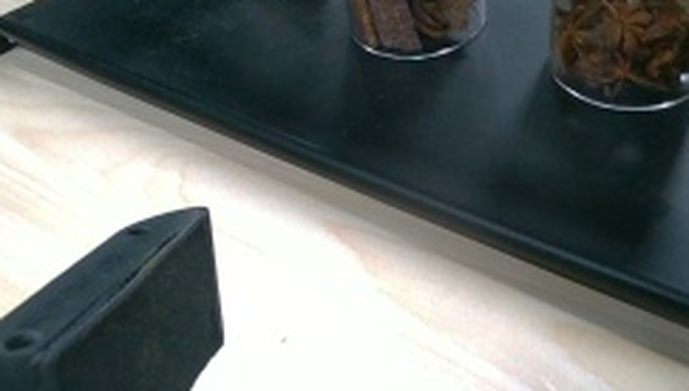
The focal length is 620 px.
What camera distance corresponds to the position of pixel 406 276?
7.85 inches

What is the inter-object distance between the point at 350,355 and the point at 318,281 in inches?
1.18

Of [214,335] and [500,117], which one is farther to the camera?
[500,117]

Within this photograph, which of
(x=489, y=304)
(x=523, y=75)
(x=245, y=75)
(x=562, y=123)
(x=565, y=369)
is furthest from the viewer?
(x=245, y=75)

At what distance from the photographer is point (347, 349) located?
7.24 inches

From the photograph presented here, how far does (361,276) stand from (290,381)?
0.041 m

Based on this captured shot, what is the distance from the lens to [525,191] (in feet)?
0.667

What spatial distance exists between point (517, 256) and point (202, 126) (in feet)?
0.488

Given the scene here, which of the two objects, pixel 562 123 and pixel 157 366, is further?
pixel 562 123

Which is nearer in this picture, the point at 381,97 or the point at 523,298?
the point at 523,298

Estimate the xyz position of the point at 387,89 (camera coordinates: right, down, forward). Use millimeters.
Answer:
(19, -44, 258)

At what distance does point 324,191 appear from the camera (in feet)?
0.769

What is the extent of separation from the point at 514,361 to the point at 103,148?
0.627ft

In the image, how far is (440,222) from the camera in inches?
8.29

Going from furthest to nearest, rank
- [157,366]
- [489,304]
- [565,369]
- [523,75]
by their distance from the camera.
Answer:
[523,75], [489,304], [565,369], [157,366]

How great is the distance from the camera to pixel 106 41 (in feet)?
1.044

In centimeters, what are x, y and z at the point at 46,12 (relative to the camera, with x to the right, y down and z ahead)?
(-15.3, -9.6, 34.7)

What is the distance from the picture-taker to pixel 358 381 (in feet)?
0.577

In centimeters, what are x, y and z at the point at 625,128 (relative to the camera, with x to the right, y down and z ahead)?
(10.5, -2.5, 21.7)

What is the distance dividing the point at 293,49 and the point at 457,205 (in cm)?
13.2

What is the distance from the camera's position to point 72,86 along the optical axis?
31.3cm

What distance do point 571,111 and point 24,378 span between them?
0.214 metres

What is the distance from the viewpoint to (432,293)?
19.3cm
